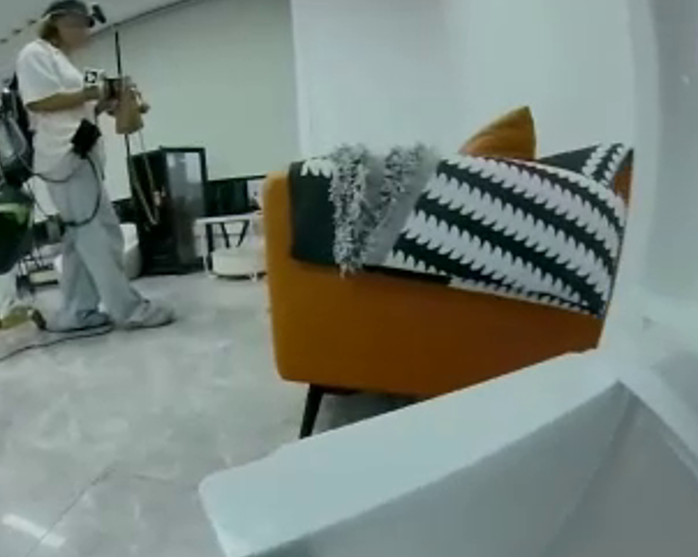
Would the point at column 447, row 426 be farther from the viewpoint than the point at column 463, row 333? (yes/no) no
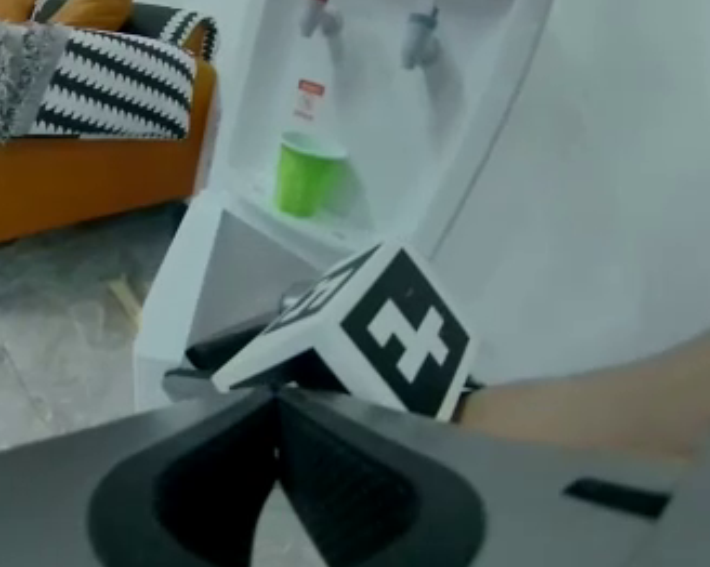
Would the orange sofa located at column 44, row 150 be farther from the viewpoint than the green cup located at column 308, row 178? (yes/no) yes
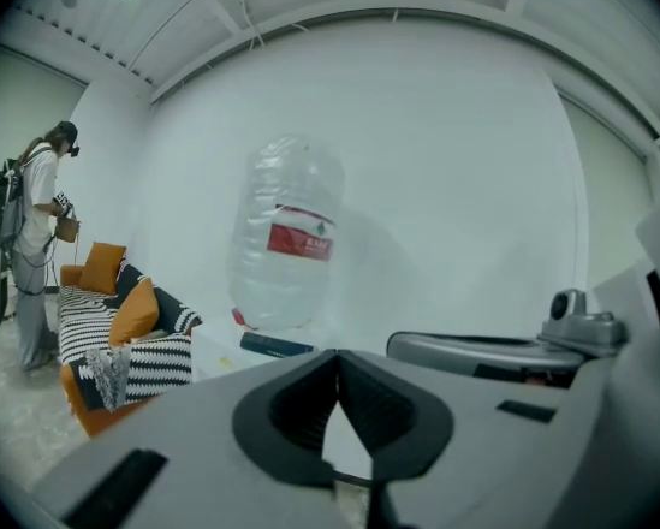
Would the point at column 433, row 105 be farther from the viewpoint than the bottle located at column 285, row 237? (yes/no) yes
